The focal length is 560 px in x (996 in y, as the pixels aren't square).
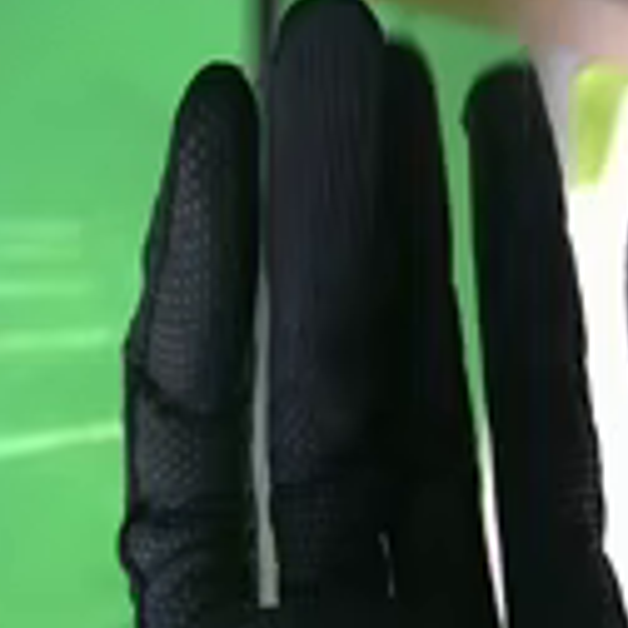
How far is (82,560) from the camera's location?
115.6cm

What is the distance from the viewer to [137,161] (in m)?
1.126

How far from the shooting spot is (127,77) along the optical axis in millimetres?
1102

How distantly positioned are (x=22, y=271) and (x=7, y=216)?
5.7 centimetres

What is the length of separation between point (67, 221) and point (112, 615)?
448mm

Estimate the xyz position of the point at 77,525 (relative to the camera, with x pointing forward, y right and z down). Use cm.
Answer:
(114.4, -44.0, 22.6)

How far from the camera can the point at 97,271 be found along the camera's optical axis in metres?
1.118

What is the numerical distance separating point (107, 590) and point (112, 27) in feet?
1.998

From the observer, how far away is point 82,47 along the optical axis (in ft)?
3.501

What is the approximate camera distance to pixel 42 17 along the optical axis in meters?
1.040

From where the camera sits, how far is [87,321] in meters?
1.119

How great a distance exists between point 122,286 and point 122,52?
0.244 metres

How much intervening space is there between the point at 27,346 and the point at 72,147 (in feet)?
0.698

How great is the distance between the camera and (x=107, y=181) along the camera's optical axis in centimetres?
110.9

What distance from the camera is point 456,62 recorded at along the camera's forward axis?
1.437 m

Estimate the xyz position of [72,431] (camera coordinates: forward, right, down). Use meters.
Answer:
(1.125, -0.441, 0.123)

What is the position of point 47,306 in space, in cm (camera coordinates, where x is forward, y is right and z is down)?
(108.6, -46.6, -0.7)

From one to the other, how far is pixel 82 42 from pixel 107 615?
24.38 inches
